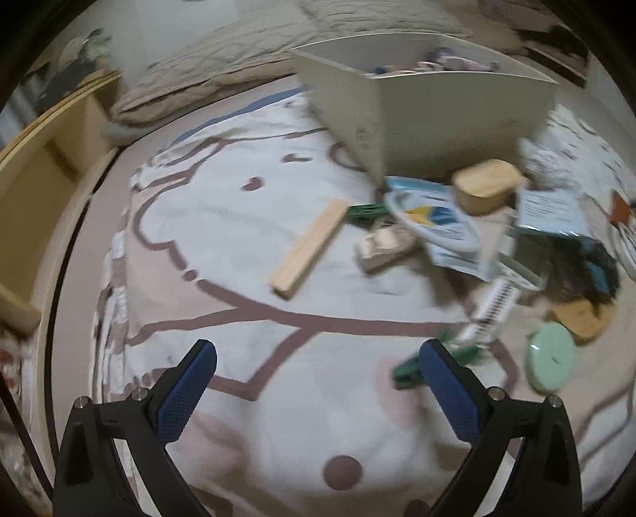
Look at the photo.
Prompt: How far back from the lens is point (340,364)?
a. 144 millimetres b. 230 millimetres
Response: a

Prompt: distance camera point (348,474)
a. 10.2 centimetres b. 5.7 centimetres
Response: a

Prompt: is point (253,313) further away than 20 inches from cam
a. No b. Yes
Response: a

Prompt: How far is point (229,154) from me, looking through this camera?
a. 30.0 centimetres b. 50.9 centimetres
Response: a

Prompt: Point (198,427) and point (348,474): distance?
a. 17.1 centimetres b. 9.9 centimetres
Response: b

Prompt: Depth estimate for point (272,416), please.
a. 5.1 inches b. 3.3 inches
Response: a

